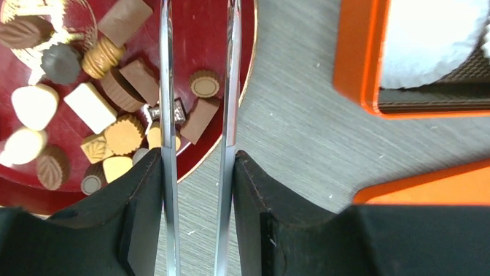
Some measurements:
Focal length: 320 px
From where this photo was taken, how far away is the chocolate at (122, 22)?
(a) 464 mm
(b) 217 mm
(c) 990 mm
b
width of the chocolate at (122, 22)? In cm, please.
2.2 cm
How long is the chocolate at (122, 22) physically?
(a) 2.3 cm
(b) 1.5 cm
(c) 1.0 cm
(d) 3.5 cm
d
